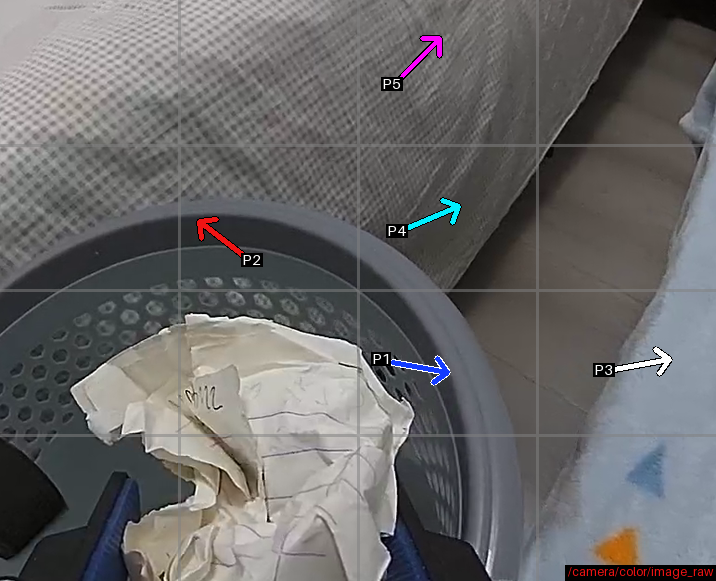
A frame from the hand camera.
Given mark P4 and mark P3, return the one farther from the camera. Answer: Mark P4 sits farther back.
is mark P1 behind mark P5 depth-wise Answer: No
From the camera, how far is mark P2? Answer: Estimated at 9.3 in.
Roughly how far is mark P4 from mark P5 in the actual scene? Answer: Approximately 7.3 in.
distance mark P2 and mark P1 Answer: About 5.1 in.
